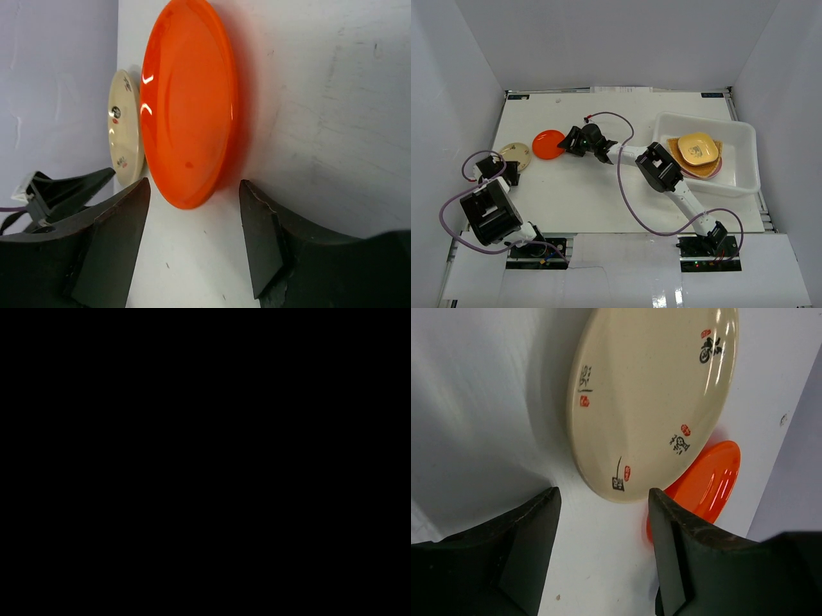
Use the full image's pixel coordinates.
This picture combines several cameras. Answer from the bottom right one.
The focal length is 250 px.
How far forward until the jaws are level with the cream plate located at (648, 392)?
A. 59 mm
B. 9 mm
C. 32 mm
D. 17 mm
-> A. 59 mm
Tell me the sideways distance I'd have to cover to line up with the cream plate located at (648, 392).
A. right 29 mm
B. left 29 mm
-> A. right 29 mm
